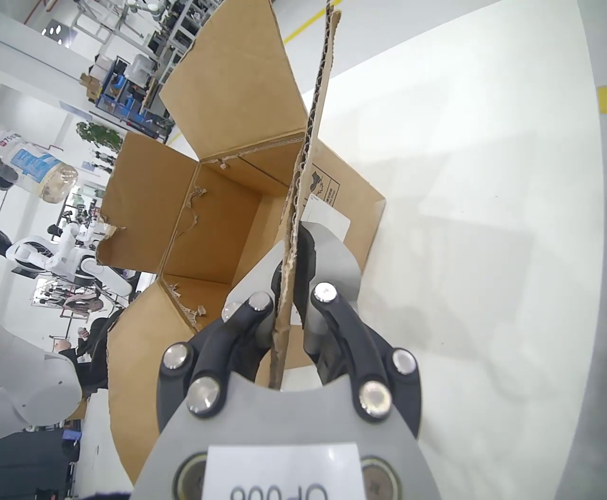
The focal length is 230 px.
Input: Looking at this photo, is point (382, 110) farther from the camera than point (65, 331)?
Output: no
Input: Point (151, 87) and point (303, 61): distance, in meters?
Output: roughly 4.30m
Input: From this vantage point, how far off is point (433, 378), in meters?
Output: roughly 0.22m
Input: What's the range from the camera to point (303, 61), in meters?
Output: roughly 1.79m
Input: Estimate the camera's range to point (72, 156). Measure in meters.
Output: roughly 5.20m
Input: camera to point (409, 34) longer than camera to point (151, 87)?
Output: no
